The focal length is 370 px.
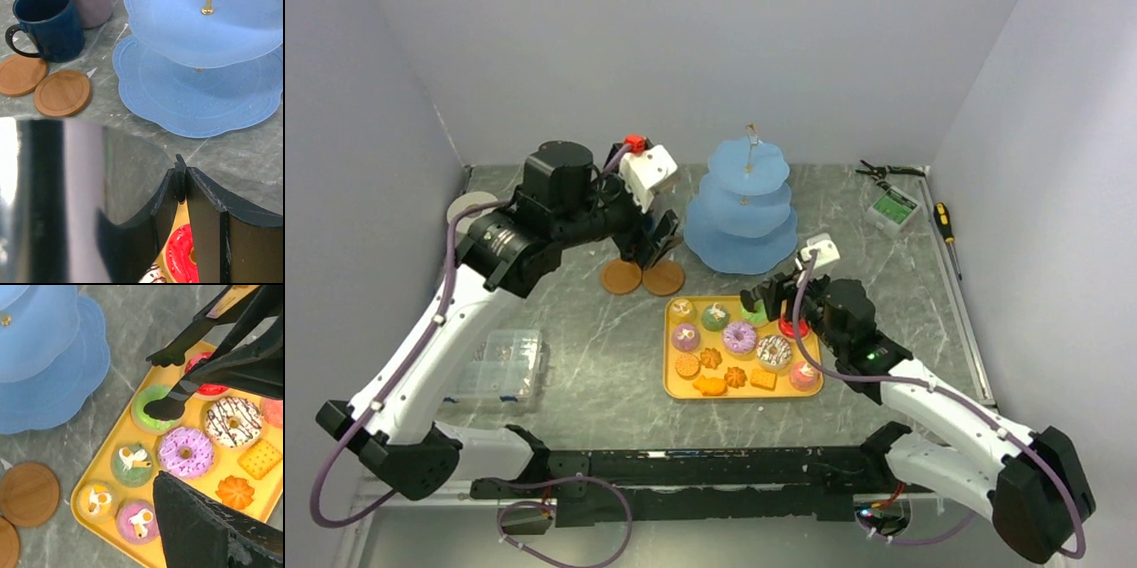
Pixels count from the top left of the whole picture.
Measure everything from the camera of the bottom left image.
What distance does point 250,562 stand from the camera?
77 mm

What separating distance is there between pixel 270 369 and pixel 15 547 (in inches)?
14.60

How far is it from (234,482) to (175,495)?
1.287 ft

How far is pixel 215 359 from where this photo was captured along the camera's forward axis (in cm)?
34.0

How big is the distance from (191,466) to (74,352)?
0.244 m

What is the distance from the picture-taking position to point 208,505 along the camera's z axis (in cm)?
10.8

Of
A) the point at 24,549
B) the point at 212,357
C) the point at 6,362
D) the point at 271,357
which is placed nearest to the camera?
the point at 271,357

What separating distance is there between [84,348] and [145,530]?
28.3 centimetres

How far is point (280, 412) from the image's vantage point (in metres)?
0.508

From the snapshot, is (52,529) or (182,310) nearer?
(52,529)

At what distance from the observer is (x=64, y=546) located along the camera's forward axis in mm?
481

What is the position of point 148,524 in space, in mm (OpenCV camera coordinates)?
(6, 120, 460)

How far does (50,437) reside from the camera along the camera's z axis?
52.6 centimetres

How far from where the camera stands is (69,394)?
1.768 feet

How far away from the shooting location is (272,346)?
0.280m

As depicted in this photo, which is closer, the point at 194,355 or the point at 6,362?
the point at 6,362

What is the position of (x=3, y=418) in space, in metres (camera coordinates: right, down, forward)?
(-0.203, -0.012, 0.520)
